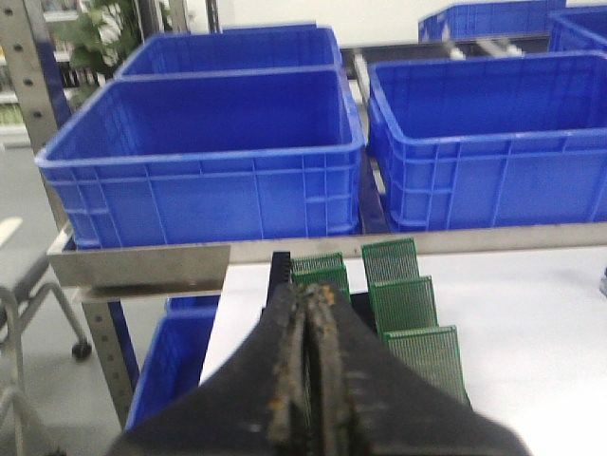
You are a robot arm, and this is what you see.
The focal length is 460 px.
How far apart are the surface at (138, 169) and the surface at (600, 407) in real space, point to point?
=> Roughly 56 cm in a straight line.
The surface at (600, 407) and the surface at (138, 169): which is further from the camera?
=> The surface at (138, 169) is farther.
Please report the distance between the lens and the surface at (151, 66).
=> 105 cm or so.
Which has the larger depth value, the surface at (197, 329) or the surface at (467, 280)?
=> The surface at (197, 329), it's more distant.
